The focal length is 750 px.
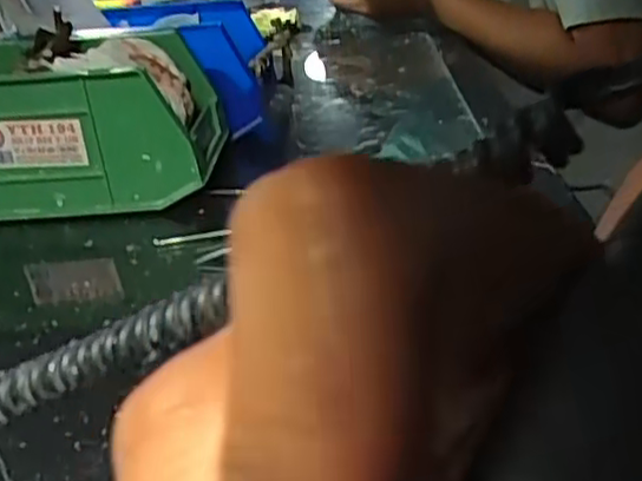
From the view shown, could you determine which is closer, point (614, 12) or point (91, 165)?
point (91, 165)

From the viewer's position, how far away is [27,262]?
468 millimetres

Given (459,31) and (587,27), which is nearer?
(587,27)

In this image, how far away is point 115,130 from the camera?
1.415ft

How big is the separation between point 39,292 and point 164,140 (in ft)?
0.452

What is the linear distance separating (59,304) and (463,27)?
0.497 meters

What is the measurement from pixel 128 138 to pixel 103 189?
0.125 ft

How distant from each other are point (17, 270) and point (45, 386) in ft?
1.122

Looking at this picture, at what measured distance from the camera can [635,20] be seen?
0.679 metres

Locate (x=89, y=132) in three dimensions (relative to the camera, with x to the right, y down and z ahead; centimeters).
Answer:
(-13.1, -6.1, 43.5)

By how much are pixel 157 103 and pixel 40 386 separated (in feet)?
0.968

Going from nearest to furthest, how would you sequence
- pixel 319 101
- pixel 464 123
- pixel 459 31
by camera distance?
1. pixel 464 123
2. pixel 319 101
3. pixel 459 31

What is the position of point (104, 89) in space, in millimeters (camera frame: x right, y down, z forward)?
(-118, -83, 419)

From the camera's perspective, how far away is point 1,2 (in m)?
0.513

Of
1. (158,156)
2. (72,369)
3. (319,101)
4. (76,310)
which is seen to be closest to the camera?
(72,369)

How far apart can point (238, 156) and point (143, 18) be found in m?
0.126

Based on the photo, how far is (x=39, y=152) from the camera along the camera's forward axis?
44.3 cm

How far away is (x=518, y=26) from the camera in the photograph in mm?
765

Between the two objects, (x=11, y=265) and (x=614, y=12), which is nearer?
(x=11, y=265)

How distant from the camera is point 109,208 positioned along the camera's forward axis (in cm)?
45.6

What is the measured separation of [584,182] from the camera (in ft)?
2.624

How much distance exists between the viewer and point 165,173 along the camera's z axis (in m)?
0.441

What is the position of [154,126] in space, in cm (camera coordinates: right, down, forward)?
(-9.3, -6.4, 42.9)
